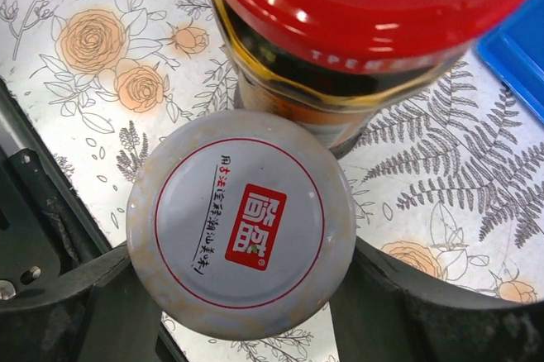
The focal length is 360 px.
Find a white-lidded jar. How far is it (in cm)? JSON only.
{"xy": [240, 226], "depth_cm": 9.2}
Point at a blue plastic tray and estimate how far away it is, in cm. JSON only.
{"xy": [537, 50], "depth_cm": 19.2}
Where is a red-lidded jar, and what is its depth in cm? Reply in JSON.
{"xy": [341, 45], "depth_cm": 5.8}
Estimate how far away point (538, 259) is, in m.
0.18
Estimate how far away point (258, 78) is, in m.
0.08
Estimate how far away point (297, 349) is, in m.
0.18
